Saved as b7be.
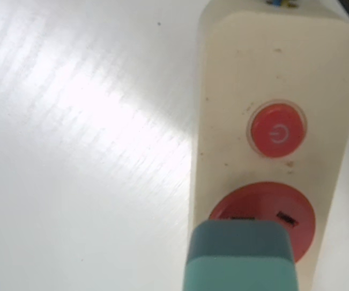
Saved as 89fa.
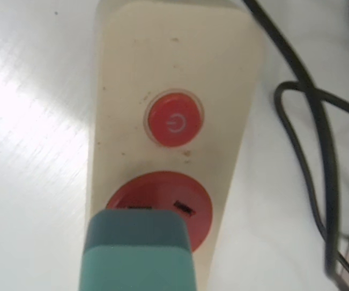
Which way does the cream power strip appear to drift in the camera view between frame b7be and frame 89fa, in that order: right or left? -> Left
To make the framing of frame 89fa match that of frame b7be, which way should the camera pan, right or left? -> Left
